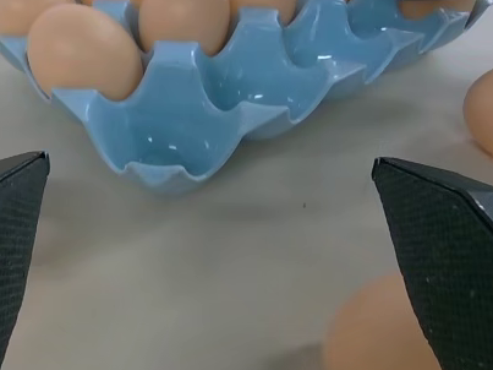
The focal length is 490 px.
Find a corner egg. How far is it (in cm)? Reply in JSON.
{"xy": [78, 49], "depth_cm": 17.0}
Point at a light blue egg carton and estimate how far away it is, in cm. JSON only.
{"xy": [169, 137], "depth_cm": 17.7}
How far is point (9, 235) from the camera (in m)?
0.080
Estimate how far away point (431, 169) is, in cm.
9.0
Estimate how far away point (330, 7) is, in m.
0.218
